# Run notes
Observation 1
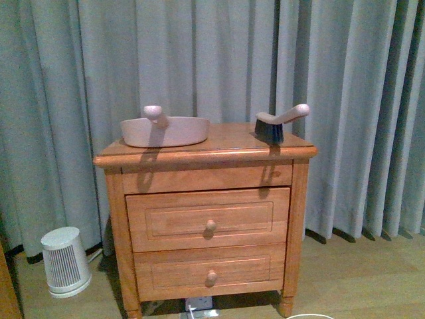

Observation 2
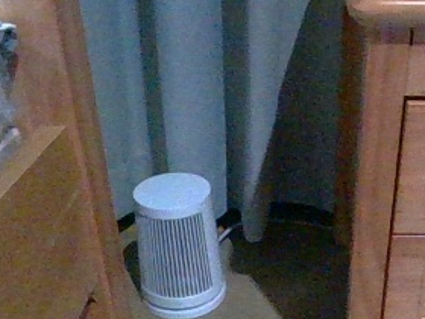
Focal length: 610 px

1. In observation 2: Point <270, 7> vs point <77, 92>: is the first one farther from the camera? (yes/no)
yes
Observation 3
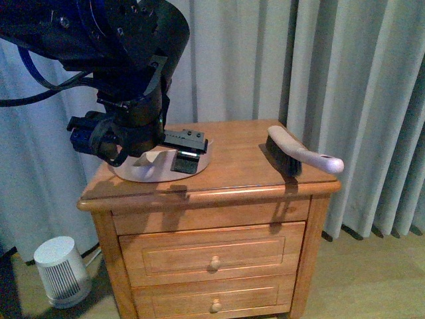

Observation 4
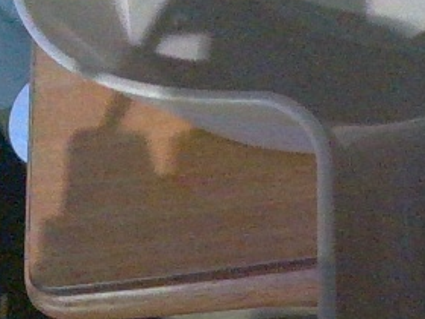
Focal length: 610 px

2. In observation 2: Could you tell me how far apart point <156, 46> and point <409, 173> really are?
17.5 inches
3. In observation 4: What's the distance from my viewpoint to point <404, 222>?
4.4 inches
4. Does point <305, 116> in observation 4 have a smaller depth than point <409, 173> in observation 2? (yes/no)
yes
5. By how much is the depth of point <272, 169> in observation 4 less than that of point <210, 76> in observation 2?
27.8 inches
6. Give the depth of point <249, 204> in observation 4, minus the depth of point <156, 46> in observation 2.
-27.7 inches
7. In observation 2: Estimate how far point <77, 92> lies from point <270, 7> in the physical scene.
16.4 inches
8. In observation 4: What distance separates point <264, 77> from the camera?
7.8 inches
